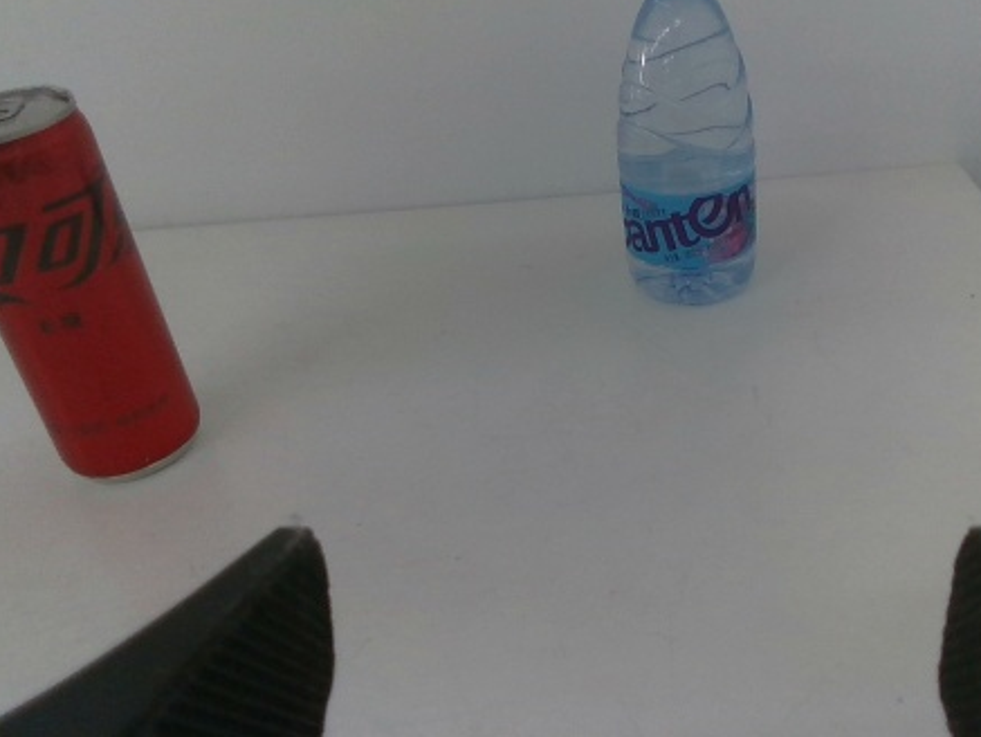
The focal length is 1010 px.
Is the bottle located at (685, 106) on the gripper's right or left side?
right
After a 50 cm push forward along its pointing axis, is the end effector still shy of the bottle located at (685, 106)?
No
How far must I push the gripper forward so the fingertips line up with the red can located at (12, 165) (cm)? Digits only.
23.4
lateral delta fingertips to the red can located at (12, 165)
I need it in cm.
left by 19.6
